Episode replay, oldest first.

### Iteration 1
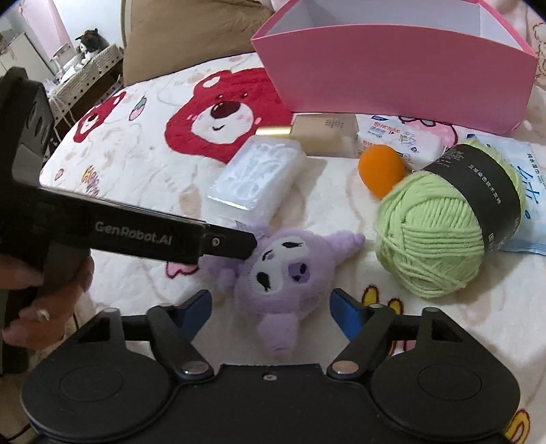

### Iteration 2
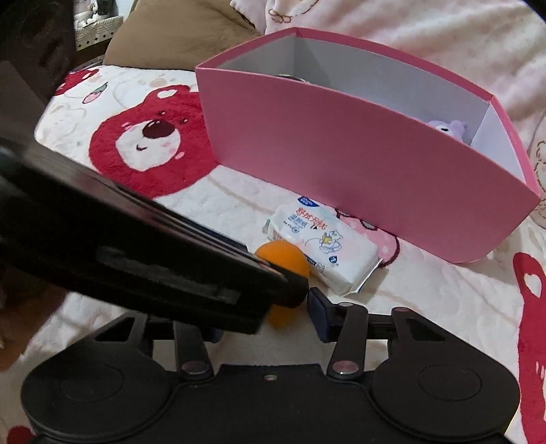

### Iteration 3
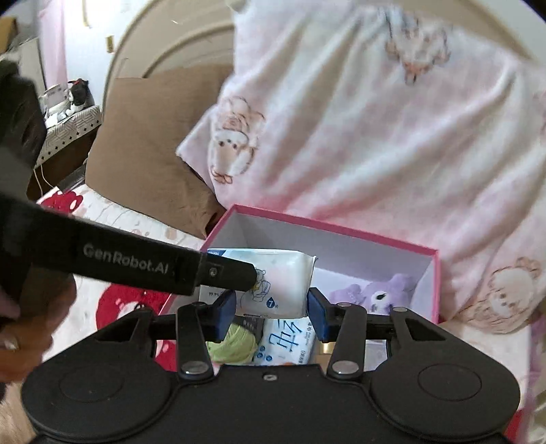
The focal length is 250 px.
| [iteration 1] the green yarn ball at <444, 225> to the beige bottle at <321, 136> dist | 15.3 cm |
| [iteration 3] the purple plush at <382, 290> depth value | 30.7 cm |
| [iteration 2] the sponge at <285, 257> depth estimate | 15.3 cm |
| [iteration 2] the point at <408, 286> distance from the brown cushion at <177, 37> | 57.2 cm |
